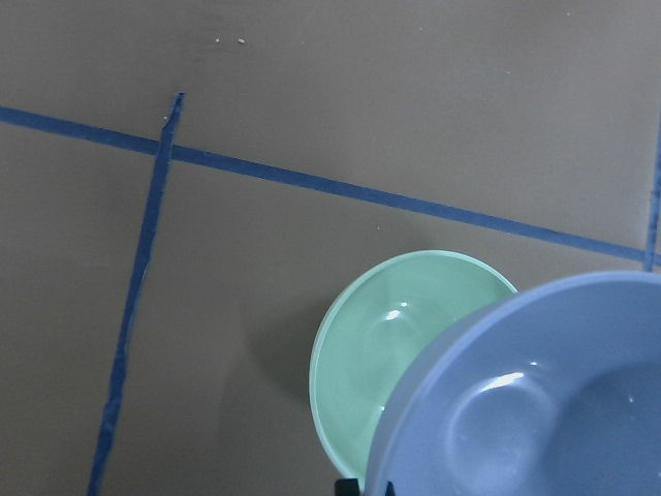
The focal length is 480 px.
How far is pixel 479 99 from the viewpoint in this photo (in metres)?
0.367

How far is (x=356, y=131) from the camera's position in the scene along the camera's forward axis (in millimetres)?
345

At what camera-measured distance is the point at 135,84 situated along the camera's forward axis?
0.313m

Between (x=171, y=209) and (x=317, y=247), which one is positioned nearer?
(x=171, y=209)

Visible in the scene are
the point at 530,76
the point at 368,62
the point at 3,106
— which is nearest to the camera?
the point at 3,106

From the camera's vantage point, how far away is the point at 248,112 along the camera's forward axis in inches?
12.94

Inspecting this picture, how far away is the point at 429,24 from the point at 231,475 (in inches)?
13.86

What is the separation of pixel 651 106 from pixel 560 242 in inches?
5.79

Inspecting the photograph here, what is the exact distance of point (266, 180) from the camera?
1.085 ft

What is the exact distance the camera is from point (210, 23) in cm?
32.4

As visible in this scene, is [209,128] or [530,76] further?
[530,76]

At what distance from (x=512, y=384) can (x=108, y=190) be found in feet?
0.859

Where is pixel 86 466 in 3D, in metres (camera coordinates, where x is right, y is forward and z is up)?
(-0.154, 0.302, -0.136)

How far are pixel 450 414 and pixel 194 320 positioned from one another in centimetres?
18.4

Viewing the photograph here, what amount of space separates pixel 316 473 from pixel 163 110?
26.9 centimetres

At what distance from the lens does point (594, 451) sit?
0.199 m

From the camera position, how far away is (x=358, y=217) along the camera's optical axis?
1.130 ft

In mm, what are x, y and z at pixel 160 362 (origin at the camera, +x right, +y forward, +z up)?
(-111, 313, -73)

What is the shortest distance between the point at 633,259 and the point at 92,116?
42.6 cm

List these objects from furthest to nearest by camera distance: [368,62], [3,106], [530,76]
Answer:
[530,76] → [368,62] → [3,106]

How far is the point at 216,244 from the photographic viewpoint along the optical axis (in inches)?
12.70

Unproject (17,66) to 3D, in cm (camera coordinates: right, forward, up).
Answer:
(-19.6, 29.8, 11.5)
